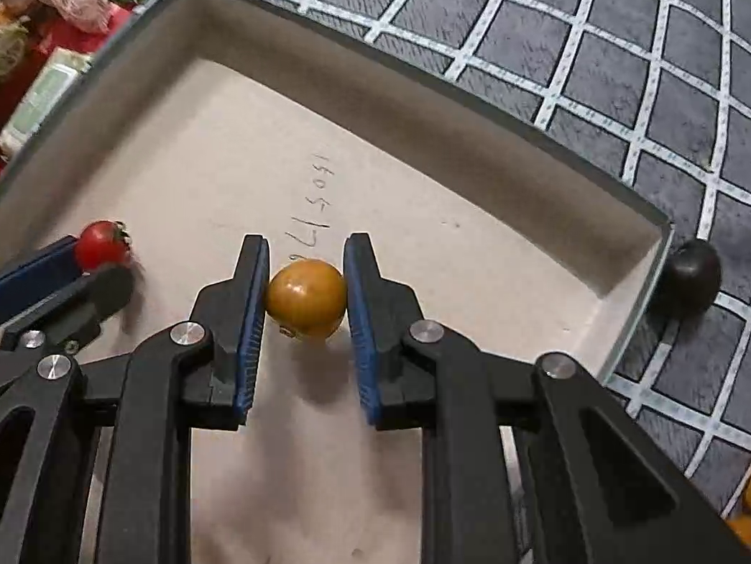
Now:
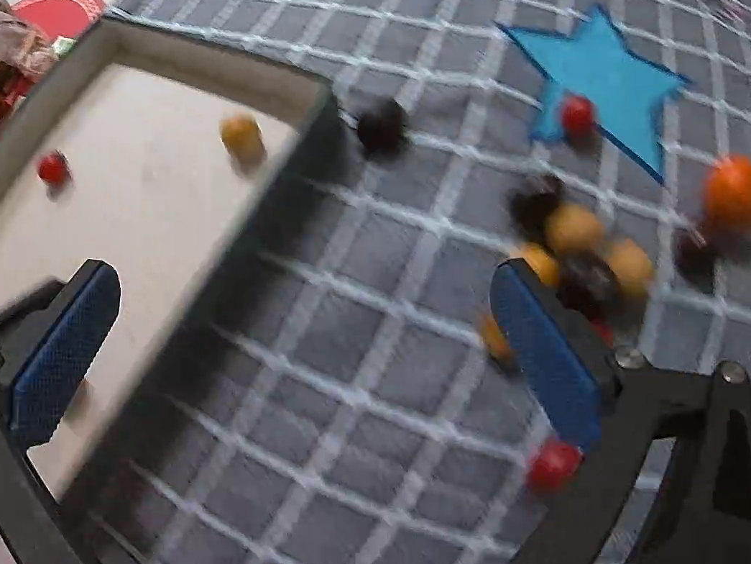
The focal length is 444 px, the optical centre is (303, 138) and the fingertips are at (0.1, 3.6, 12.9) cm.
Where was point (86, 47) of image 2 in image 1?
[163, 19]
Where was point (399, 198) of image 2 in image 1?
[680, 388]
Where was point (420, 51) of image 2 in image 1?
[708, 137]
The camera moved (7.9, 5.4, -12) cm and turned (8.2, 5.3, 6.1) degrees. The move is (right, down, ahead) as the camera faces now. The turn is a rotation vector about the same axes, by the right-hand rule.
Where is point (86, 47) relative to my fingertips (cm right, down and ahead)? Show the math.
Same point in image 1: (163, 19)
Lens distortion: too large to triangulate
Estimated depth ≈ 30.3 cm
Right of the camera ≈ -16.4 cm
Down from the camera ≈ -7.0 cm
From the fingertips = (right, down, depth) − fingertips = (-16.4, -7.0, 30.3) − (0.1, 3.6, 12.9) = (-16.5, -10.6, 17.4) cm
Between the fingers? no
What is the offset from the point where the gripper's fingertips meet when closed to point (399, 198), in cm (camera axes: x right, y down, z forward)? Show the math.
Same point in image 1: (680, 388)
Lens distortion: too large to triangulate
Estimated depth ≈ 20.6 cm
Right of the camera ≈ 4.6 cm
Down from the camera ≈ 2.9 cm
From the fingertips = (right, down, depth) − fingertips = (4.6, 2.9, 20.6) − (0.1, 3.6, 12.9) = (4.5, -0.7, 7.7) cm
Between the fingers? no
